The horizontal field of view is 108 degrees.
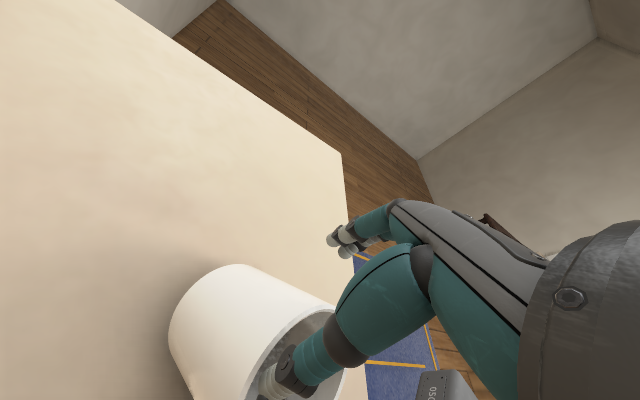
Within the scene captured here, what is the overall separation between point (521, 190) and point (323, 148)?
364.2 centimetres

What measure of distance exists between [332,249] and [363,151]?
9.480ft

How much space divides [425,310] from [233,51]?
276.3 cm

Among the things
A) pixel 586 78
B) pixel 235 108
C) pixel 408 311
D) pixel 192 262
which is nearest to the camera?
pixel 408 311

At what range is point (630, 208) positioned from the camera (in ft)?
7.41

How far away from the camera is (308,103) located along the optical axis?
2.75 meters

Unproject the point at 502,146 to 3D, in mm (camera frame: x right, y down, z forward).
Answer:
(2688, -788, 3444)

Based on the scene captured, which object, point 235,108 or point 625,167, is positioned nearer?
point 235,108

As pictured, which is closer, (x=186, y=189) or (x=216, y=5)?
(x=186, y=189)

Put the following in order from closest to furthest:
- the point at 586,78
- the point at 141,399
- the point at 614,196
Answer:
the point at 141,399 < the point at 614,196 < the point at 586,78

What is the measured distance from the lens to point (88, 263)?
16.9 cm

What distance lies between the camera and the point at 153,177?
0.23 meters

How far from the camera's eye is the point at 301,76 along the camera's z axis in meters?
3.03

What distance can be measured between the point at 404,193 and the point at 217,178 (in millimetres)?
3269

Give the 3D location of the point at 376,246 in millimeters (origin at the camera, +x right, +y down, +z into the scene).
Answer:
(512, 422, 2119)

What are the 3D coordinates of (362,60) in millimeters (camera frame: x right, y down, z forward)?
(588, -1930, 3234)

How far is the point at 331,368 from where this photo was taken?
0.08 m

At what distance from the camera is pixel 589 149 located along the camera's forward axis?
2.67 metres

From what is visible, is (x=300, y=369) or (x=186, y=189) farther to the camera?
(x=186, y=189)

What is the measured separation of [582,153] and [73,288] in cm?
413.1

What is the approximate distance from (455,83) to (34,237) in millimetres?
4377

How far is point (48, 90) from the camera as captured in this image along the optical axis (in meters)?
0.21

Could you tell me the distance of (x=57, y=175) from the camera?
0.18m
